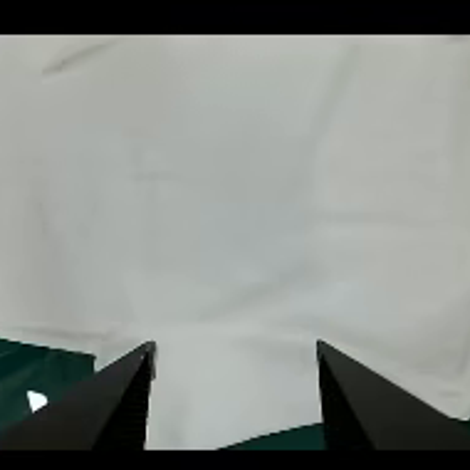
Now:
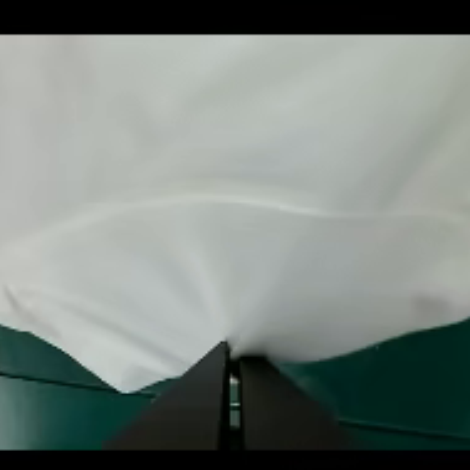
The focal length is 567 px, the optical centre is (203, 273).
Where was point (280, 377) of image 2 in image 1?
on the gripper
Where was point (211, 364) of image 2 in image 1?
on the gripper
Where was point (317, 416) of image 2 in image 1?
on the gripper
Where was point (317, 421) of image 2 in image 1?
on the gripper
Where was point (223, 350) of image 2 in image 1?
on the gripper
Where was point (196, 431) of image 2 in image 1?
on the gripper
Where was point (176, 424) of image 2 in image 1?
on the gripper
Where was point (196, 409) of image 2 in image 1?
on the gripper
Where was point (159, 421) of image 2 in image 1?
on the gripper
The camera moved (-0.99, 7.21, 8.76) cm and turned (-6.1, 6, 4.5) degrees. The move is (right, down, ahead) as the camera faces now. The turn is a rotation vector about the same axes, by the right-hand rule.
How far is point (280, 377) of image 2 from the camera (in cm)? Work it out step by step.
Match in image 1: it moves with the camera, so can't triangulate
Estimated depth ≈ 14.2 cm
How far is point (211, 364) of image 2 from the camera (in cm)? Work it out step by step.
Match in image 1: it moves with the camera, so can't triangulate
Estimated depth ≈ 14.8 cm
